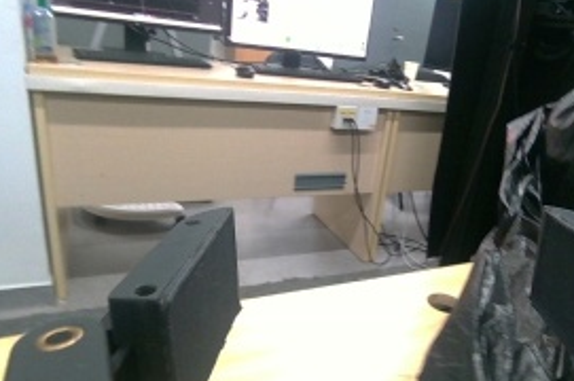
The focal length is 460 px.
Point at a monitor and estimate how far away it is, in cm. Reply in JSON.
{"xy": [299, 3], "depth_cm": 184.3}
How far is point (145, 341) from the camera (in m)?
0.069
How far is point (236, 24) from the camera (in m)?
1.776
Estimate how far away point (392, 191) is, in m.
1.944
